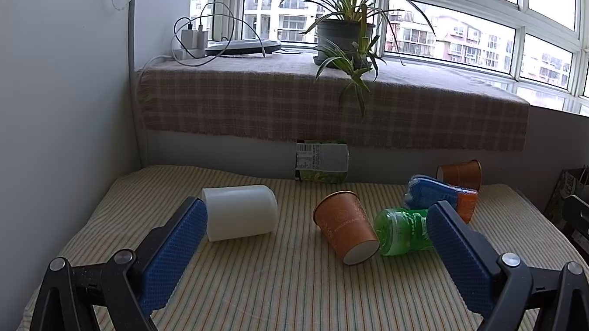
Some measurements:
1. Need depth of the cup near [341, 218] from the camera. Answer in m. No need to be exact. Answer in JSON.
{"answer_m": 0.34}
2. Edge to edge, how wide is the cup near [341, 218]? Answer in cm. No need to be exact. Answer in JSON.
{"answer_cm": 6}
